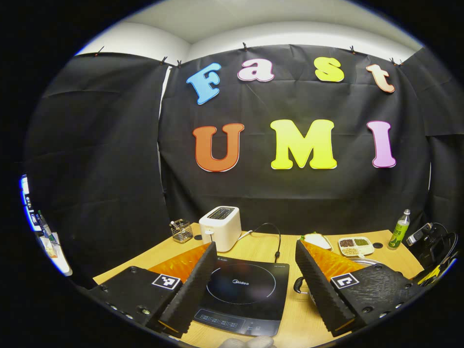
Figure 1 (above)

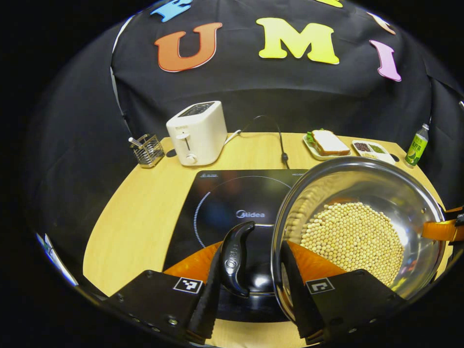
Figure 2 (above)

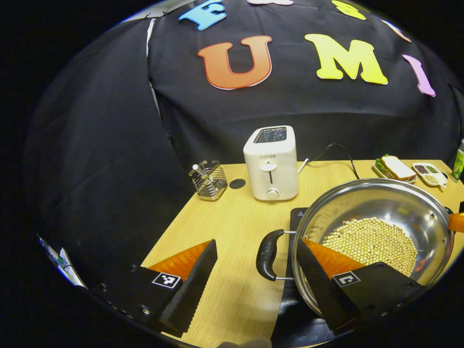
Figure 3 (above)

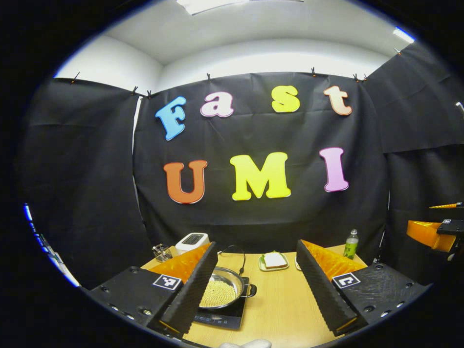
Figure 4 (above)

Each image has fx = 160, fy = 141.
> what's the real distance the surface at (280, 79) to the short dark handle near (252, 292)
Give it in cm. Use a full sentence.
The direct distance between the surface at (280, 79) and the short dark handle near (252, 292) works out to 134.2 cm.
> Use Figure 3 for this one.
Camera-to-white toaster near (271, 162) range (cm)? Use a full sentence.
The distance from the camera to the white toaster near (271, 162) is 31.0 cm.
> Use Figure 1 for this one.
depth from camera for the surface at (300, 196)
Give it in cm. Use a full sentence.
The camera sees the surface at (300, 196) at a depth of 70.3 cm.
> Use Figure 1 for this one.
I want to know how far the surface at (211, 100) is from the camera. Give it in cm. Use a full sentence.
The surface at (211, 100) lies at roughly 82.2 cm from the camera.
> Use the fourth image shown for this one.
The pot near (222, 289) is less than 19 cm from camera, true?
no
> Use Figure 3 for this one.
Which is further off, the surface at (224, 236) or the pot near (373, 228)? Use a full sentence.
Given the surface at (224, 236) and the pot near (373, 228), the farther one from the lens is the surface at (224, 236).
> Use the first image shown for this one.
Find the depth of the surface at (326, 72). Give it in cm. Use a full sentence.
Looking through the camera, the surface at (326, 72) is about 59.2 cm away.
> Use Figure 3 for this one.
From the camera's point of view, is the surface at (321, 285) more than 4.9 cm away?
yes
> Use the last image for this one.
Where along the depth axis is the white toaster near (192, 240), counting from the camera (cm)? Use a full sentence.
The white toaster near (192, 240) has a depth from the camera of 70.2 cm.
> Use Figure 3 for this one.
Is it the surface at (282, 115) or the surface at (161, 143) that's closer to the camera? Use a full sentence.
In the comparison between the surface at (282, 115) and the surface at (161, 143), the closer to the camera is the surface at (282, 115).
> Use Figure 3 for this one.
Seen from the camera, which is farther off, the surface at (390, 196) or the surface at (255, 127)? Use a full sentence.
Given the surface at (390, 196) and the surface at (255, 127), the farther one from the lens is the surface at (255, 127).
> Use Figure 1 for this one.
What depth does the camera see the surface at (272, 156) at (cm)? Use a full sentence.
The z-distance from the camera to the surface at (272, 156) is 74.1 cm.
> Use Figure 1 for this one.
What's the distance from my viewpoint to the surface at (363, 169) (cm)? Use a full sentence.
The camera's distance to the surface at (363, 169) comes out to 57.4 cm.
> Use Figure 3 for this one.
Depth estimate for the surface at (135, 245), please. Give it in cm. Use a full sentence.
The camera sees the surface at (135, 245) at a depth of 52.9 cm.
